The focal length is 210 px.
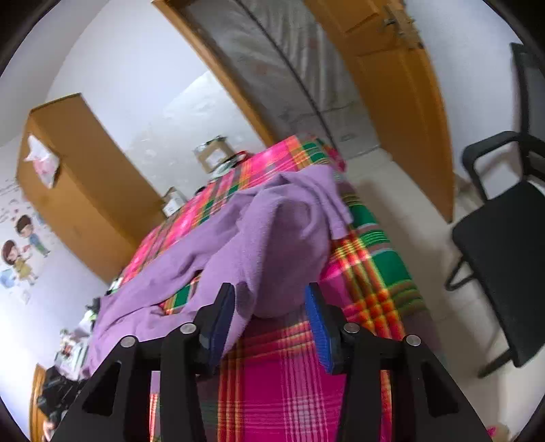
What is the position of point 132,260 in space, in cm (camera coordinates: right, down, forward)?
(-53.7, 10.6, 67.9)

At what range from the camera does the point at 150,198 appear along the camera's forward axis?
146.5 centimetres

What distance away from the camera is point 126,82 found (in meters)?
0.957

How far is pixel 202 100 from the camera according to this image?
1.131 metres

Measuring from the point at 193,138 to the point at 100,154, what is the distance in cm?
74.5

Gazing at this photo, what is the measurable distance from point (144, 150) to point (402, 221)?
1.829 m

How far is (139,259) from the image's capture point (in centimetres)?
62.8

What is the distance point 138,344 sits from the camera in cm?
6.2

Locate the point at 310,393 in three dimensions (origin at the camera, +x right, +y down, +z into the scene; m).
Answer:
(0.029, 0.118, 0.121)

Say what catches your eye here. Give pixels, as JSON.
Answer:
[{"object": "black chair", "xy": [504, 245]}]

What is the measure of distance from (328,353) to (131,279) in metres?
0.612

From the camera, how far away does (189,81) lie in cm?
103.6

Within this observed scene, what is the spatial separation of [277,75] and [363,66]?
0.658 metres

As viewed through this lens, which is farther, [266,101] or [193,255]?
[266,101]

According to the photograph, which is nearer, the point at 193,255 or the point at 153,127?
the point at 193,255

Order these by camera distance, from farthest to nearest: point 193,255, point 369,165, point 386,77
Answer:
1. point 369,165
2. point 386,77
3. point 193,255

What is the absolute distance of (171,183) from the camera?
1.530 metres

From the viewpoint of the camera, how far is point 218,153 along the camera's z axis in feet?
4.128
